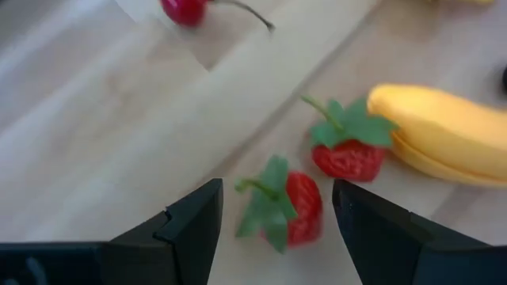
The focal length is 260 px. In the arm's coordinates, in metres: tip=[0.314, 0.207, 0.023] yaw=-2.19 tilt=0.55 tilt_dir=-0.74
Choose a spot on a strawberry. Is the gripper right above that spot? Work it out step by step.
Strawberry: at (286, 207)
Spot straight below the gripper: (279, 189)
Error right in the image ≈ 0.002 m
Error up in the image ≈ -0.007 m
Image right, in the arm's axes = (cos(yaw), sin(yaw)) = (cos(-2.19), sin(-2.19)) = (-0.580, -0.814)
Image up, in the arm's axes = (-sin(yaw), cos(yaw)) = (0.814, -0.580)
Move = error right · image right + error up · image up = 0.002 · (-0.580, -0.814) + (-0.007) · (0.814, -0.580) = (-0.007, 0.002) m
New position = tip + move = (0.314, 0.207) + (-0.007, 0.002) = (0.307, 0.209) m
Length of the move = √((-0.007)² + 0.002²) = 0.007 m
Lined up (within 0.02 m)? 0.007 < 0.02, so yes
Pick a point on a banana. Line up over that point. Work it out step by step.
Banana: at (444, 135)
Spot straight below the gripper: (279, 189)
Error right in the image ≈ 0.066 m
Error up in the image ≈ 0.021 m
Image right, in the arm's axes = (cos(yaw), sin(yaw)) = (cos(-2.19), sin(-2.19)) = (-0.580, -0.814)
Image up, in the arm's axes = (-sin(yaw), cos(yaw)) = (0.814, -0.580)
Move = error right · image right + error up · image up = 0.066 · (-0.580, -0.814) + 0.021 · (0.814, -0.580) = (-0.021, -0.066) m
New position = tip + move = (0.314, 0.207) + (-0.021, -0.066) = (0.293, 0.141) m
Length of the move = √((-0.021)² + (-0.066)²) = 0.069 m
Lined up to begin with (within 0.02 m)? 0.069 ≥ 0.02, so no
